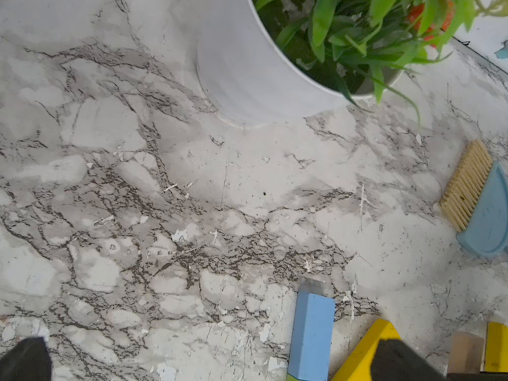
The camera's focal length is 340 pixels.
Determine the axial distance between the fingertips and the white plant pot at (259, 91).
About 0.148 metres along the axis.
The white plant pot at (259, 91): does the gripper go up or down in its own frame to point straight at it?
Move up.
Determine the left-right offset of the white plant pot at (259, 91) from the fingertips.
0.032 metres to the right, more or less.
